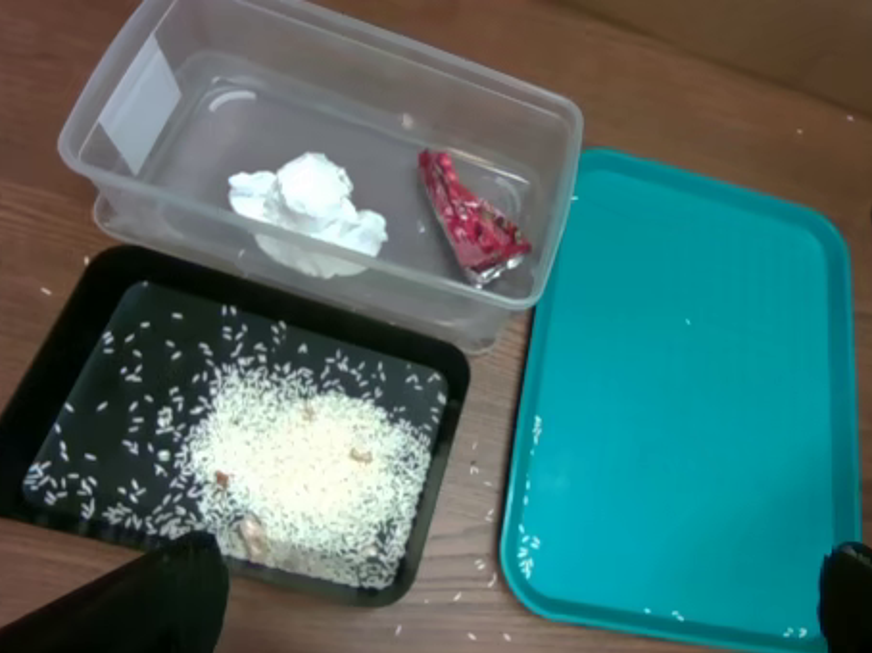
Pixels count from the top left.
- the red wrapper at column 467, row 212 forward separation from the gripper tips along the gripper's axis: 44.0 centimeters
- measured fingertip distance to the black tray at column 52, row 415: 44.1 centimeters
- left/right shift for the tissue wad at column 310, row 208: 16.2 centimeters to the left
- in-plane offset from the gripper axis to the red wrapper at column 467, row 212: 4.9 centimeters to the left; 5.4 centimeters down
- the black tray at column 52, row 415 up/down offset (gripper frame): 14.7 centimeters down
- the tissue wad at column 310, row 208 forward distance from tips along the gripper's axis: 39.2 centimeters
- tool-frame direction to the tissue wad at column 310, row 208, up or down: down
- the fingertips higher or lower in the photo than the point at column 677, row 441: lower
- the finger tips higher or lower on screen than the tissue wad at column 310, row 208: lower
